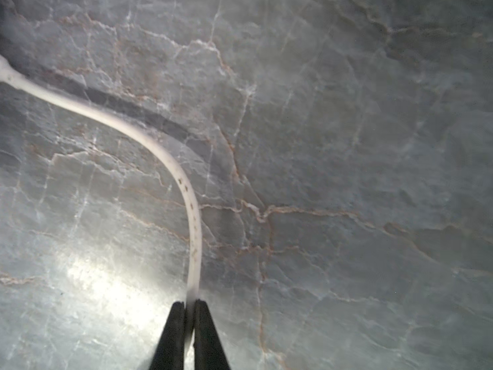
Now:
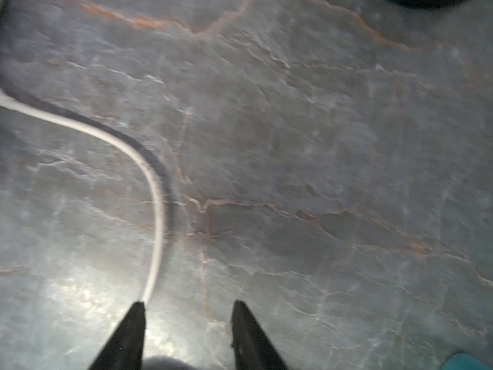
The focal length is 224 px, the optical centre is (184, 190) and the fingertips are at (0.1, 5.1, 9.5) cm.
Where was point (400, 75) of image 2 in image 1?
out of view
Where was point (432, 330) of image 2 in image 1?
out of view
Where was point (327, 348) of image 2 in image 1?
out of view
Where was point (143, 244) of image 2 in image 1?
[185, 258]
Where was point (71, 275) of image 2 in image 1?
[95, 290]
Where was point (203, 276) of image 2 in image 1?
[259, 298]
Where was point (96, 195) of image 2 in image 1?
[127, 196]
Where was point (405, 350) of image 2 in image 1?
out of view
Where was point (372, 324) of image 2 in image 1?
[468, 365]
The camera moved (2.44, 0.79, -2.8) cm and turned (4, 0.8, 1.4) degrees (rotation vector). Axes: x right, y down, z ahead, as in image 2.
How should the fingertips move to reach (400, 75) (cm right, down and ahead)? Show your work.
Same point in image 1: out of view, so can't triangulate
Depth by eye ≈ 12.2 cm
Right of the camera ≈ 11.8 cm
Down from the camera ≈ -5.9 cm
Offset = (right, down, depth) - fingertips = (11.8, -5.9, 12.2) - (0.1, 5.1, 9.5) = (11.7, -11.0, 2.7) cm
Between the fingers? no
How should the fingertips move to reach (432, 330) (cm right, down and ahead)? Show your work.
Same point in image 1: out of view, so can't triangulate
Depth by eye ≈ 12.6 cm
Right of the camera ≈ 14.0 cm
Down from the camera ≈ 7.4 cm
Offset = (right, down, depth) - fingertips = (14.0, 7.4, 12.6) - (0.1, 5.1, 9.5) = (13.9, 2.3, 3.1) cm
Between the fingers? no
